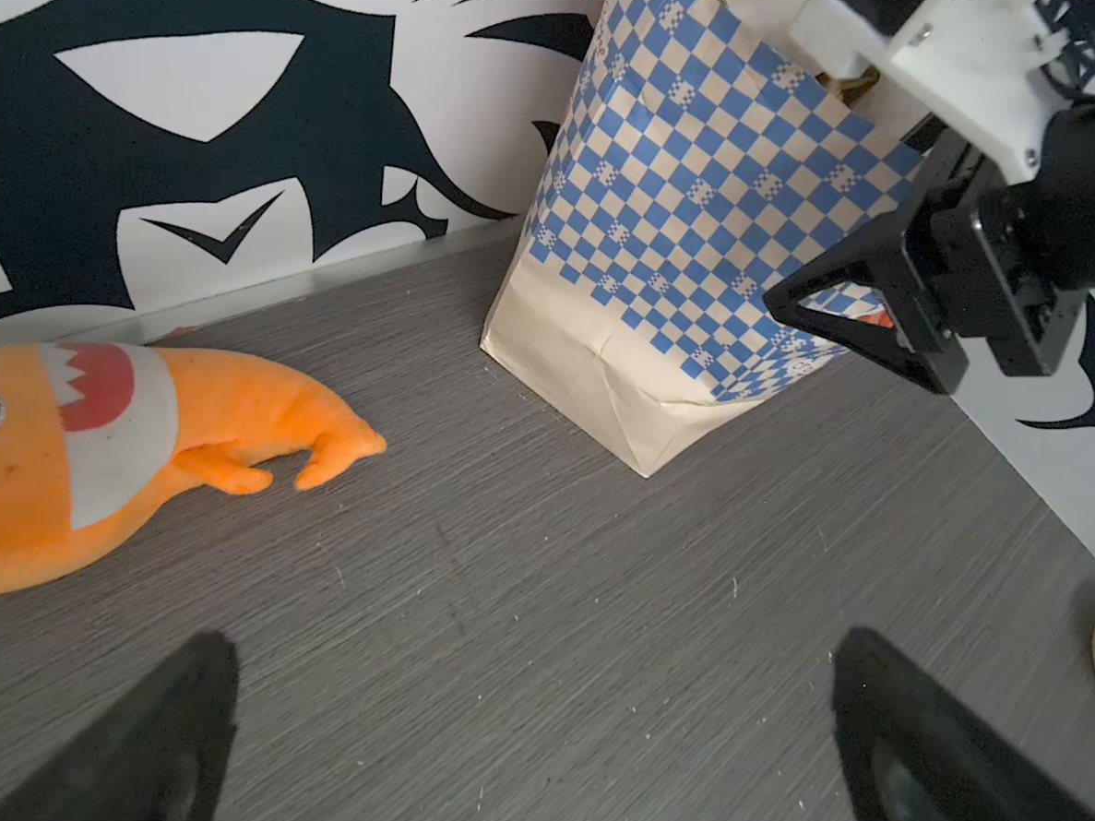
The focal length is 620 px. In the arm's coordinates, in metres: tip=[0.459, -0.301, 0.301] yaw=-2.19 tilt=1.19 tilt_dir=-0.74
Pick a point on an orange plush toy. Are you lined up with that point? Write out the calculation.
Orange plush toy: at (22, 458)
Where the gripper would land, going straight down: (367, 817)
Error right in the picture: about -0.166 m
Error up in the picture: about 0.103 m
Picture right, in the arm's axes = (cos(yaw), sin(yaw)) = (cos(-2.19), sin(-2.19)) = (-0.580, -0.814)
Picture up, in the arm's axes = (-sin(yaw), cos(yaw)) = (0.814, -0.580)
Move = error right * picture right + error up * picture up = -0.166 * (-0.580, -0.814) + 0.103 * (0.814, -0.580) = (0.180, 0.075) m
Target = tip + move = (0.459, -0.301) + (0.180, 0.075) = (0.639, -0.226) m
Length of the move = sqrt(0.180^2 + 0.075^2) = 0.195 m
Lined up (within 0.02 m)? 0.195 >= 0.02, so no
